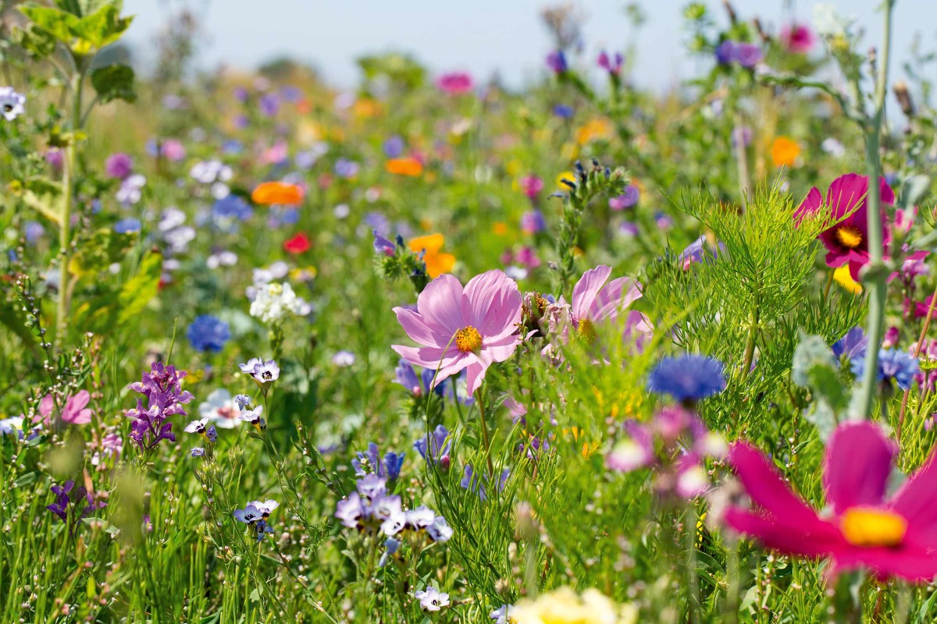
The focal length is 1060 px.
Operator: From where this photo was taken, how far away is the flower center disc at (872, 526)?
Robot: The camera is 282mm from the flower center disc at (872, 526).
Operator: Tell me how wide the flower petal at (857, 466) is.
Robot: 18mm or so.
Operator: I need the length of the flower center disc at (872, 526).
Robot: It measures roughly 18mm.
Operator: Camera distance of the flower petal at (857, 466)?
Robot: 286mm, roughly.
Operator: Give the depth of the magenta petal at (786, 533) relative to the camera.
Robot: Close to 278mm.
